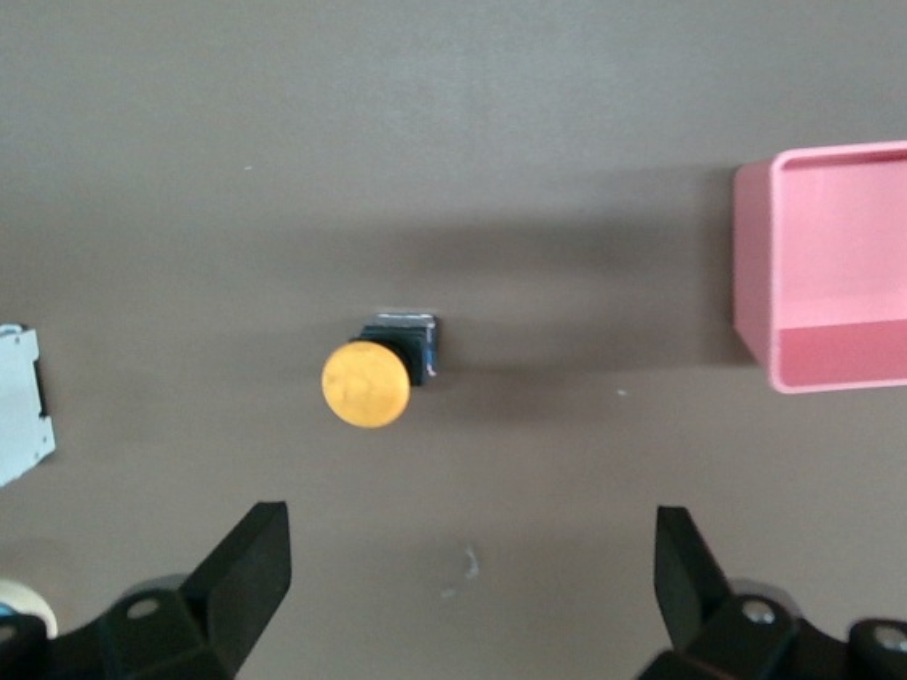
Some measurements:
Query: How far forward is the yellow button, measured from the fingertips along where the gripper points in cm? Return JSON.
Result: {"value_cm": 10.7}
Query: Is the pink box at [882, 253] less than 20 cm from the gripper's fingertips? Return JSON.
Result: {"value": false}
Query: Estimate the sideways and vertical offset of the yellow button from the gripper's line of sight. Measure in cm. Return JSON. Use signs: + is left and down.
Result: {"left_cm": 5.4, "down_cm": -0.7}
